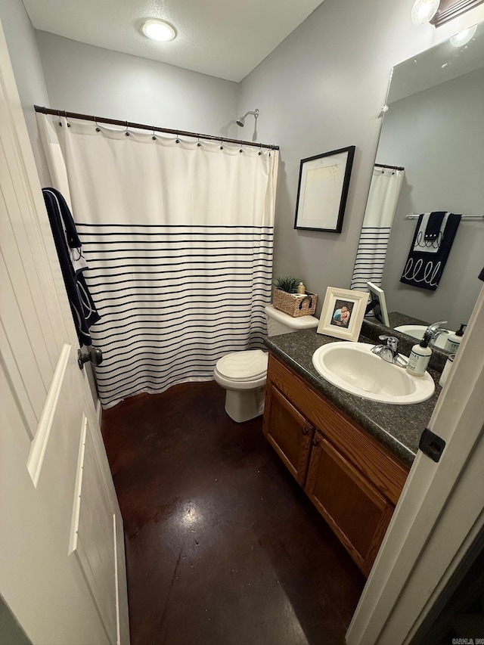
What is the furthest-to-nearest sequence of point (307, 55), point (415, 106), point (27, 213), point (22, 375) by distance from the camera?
point (307, 55), point (415, 106), point (27, 213), point (22, 375)

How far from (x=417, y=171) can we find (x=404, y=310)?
63 centimetres

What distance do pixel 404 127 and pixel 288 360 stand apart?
1.18 m

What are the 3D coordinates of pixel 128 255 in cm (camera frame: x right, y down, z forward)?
(-77, -46, 173)

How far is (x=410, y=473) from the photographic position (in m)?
0.62

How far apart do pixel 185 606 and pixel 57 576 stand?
961 mm

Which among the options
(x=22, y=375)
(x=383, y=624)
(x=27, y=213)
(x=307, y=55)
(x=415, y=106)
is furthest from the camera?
(x=307, y=55)

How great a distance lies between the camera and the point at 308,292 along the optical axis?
71.4 inches

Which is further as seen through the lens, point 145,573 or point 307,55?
point 307,55

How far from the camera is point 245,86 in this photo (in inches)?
82.9

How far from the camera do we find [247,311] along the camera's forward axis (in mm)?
2279

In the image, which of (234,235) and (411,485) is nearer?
(411,485)

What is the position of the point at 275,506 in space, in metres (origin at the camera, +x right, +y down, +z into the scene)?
(0.18, 1.00, 1.38)

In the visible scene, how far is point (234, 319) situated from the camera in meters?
2.27

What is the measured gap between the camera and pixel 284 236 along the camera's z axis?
200cm

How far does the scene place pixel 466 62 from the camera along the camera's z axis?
0.95m

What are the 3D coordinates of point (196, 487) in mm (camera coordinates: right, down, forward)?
(-262, 945, 1458)

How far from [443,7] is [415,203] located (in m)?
0.66

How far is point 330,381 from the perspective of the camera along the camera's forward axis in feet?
3.46

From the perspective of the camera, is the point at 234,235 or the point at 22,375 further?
the point at 234,235

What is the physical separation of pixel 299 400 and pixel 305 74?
1.91 meters

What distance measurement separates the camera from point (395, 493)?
836 mm

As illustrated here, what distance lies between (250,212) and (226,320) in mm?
915
